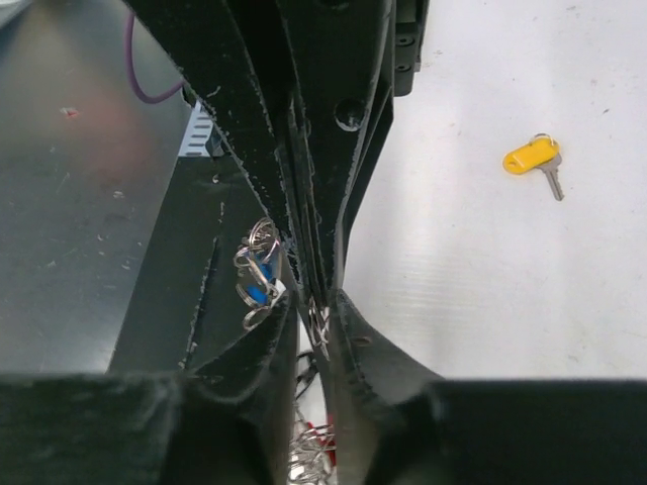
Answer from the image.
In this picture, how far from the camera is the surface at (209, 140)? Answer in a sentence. From the viewpoint of this photo, the surface at (209, 140) is 443 millimeters away.
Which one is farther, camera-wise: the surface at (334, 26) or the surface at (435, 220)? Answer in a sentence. For the surface at (334, 26) versus the surface at (435, 220), the deeper object is the surface at (435, 220).
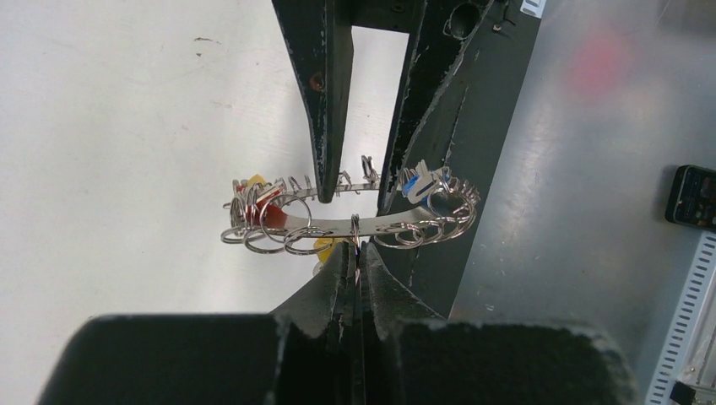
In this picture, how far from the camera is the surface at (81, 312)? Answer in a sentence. From the viewpoint of this photo, the surface at (81, 312) is 394 millimeters away.
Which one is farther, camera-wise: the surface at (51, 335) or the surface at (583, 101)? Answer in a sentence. For the surface at (51, 335) versus the surface at (583, 101), the deeper object is the surface at (583, 101).
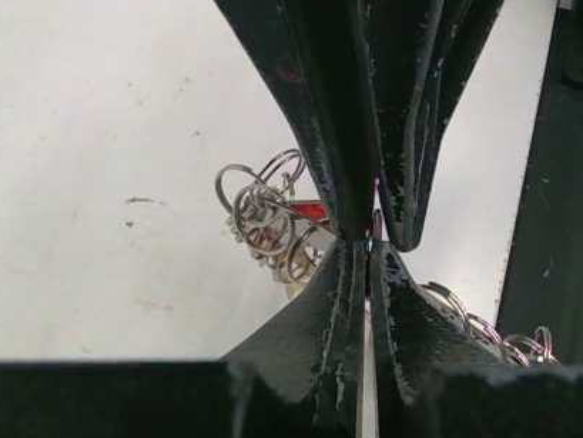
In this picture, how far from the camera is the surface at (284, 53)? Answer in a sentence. From the viewpoint of this photo, the surface at (284, 53) is 114 millimeters away.
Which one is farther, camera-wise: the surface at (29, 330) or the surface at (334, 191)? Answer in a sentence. For the surface at (29, 330) versus the surface at (334, 191), the deeper object is the surface at (29, 330).
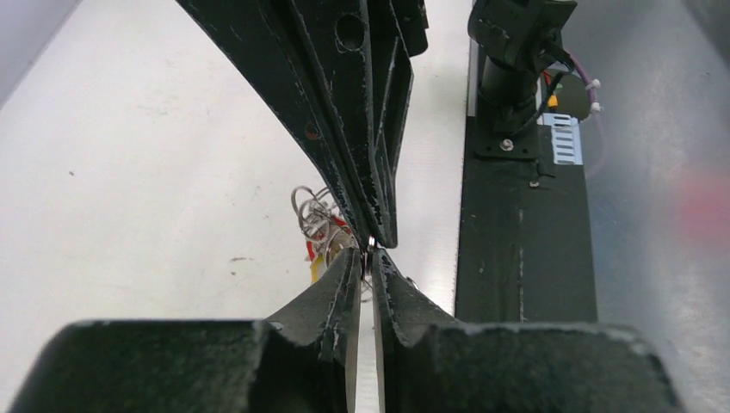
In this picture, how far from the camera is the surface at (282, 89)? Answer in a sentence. From the viewpoint of this photo, the surface at (282, 89) is 113 millimeters away.
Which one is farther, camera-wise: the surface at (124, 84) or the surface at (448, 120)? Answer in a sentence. For the surface at (124, 84) versus the surface at (448, 120), the deeper object is the surface at (124, 84).
